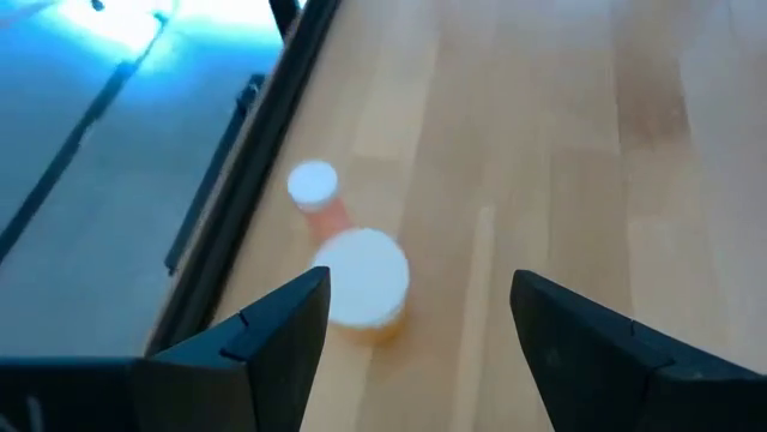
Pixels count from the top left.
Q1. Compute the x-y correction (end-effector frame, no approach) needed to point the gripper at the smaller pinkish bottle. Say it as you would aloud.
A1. Left five centimetres, up one centimetre.

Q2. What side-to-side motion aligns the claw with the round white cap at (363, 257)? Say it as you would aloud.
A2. Left two centimetres.

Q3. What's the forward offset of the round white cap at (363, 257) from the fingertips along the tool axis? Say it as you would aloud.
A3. Six centimetres.

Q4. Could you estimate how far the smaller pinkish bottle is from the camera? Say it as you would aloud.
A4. Twenty centimetres.

